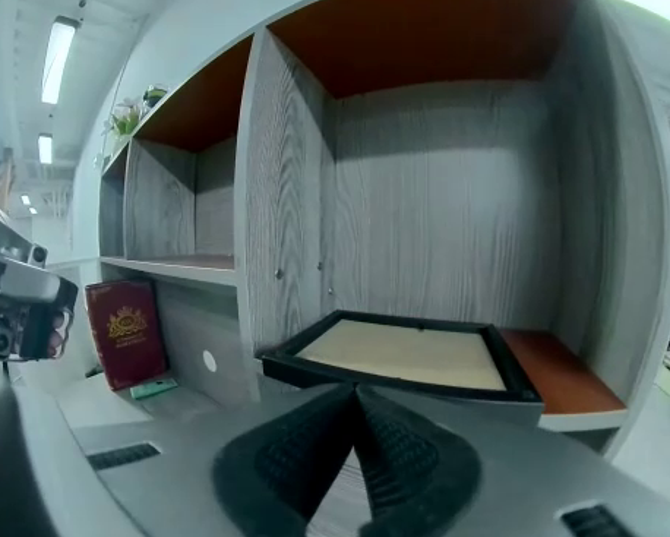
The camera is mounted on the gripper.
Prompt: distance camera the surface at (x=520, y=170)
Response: Around 160 mm.

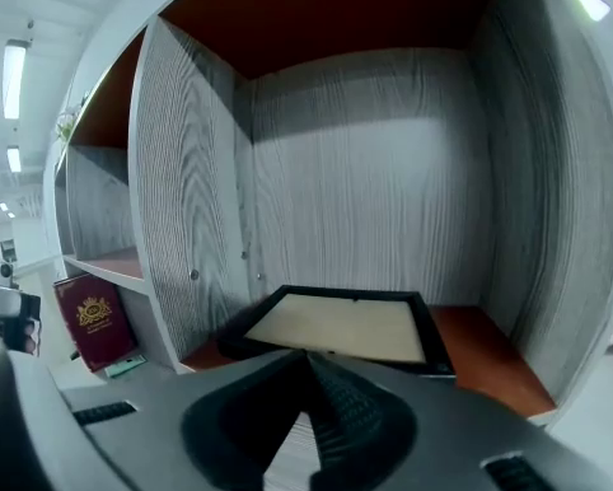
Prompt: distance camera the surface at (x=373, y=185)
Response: Around 170 mm.

